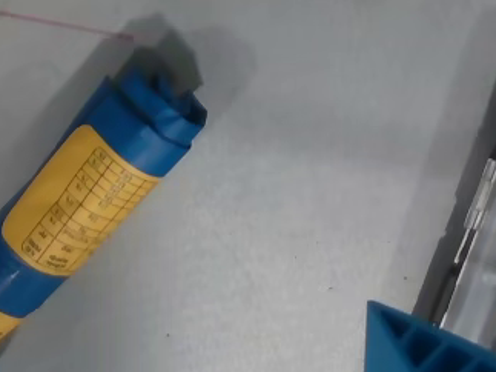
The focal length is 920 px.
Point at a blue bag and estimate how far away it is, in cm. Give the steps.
Location: (71, 203)
Endpoints: (6, 207), (76, 270)
Apparent size = √((76 - 6)² + (270 - 207)²) = 94 px
True size ≈ 3.1 cm
Depth = focal length · true size / apparent size = 920 · 3.1 / 94 = 30.3 cm
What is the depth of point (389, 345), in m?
0.14
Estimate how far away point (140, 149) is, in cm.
29.4
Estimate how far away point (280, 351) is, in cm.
36.7
